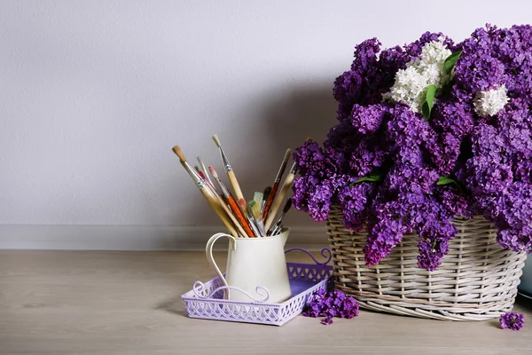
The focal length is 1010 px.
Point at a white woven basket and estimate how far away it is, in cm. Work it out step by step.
Pixel: (425, 290)
Opposite edges: (334, 265), (519, 281)
Span in the image = √((519 - 334)² + (281 - 265)²) = 186 px
Actual span ≈ 30.1 cm
Depth = focal length × actual span / span in the image = 1010 × 30.1 / 186 = 163.4 cm
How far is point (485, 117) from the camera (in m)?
1.57
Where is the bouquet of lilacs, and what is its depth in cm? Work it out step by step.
Pixel: (428, 142)
Opposite edges: (315, 220), (531, 67)
Span in the image = √((531 - 315)² + (220 - 67)²) = 265 px
Actual span ≈ 41.3 cm
Depth = focal length × actual span / span in the image = 1010 × 41.3 / 265 = 157.4 cm
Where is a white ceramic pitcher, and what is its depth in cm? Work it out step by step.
Pixel: (254, 267)
Opposite edges: (207, 245), (289, 283)
Span in the image = √((289 - 207)² + (283 - 245)²) = 90 px
Actual span ≈ 15.3 cm
Depth = focal length × actual span / span in the image = 1010 × 15.3 / 90 = 171.7 cm
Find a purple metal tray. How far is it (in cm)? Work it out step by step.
Pixel: (255, 308)
Opposite edges: (188, 313), (330, 280)
Span in the image = √((330 - 188)² + (313 - 280)²) = 146 px
Actual span ≈ 24.3 cm
Depth = focal length × actual span / span in the image = 1010 × 24.3 / 146 = 168.1 cm
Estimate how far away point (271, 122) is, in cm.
221.5
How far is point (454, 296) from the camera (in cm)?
164.2
